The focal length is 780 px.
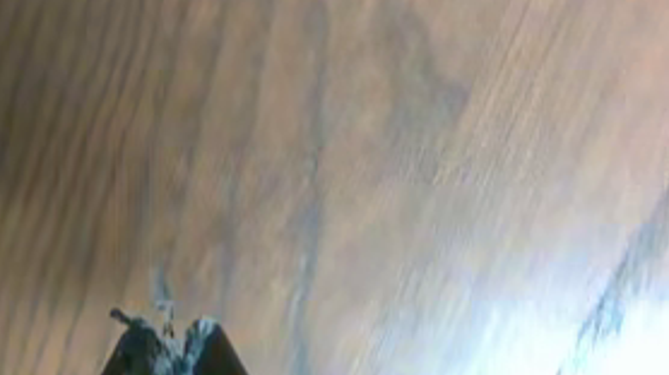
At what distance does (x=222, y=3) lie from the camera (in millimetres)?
174

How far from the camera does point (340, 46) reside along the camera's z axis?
0.176 metres

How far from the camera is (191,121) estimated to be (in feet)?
0.569

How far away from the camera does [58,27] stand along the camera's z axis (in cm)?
17.1

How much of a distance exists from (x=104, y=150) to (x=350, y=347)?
6.9 centimetres

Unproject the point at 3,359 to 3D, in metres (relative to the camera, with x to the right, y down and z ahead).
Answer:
(-0.075, 0.040, 0.170)

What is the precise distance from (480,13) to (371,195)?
46 mm

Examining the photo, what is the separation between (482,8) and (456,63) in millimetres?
13

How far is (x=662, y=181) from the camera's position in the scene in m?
0.182

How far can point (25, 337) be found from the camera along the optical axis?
0.171 meters

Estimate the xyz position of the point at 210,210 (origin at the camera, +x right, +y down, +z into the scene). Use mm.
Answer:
(-28, 5, 174)

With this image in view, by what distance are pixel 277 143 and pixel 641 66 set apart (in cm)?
7.8

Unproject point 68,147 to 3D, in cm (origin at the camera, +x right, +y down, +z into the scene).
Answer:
(-6.0, -0.9, 17.1)

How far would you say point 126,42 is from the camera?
0.564 ft

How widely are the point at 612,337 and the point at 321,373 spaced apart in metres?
0.060

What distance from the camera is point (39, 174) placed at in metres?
0.171

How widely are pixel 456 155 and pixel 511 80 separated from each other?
0.020 meters

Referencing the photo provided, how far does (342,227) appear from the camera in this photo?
0.177 m
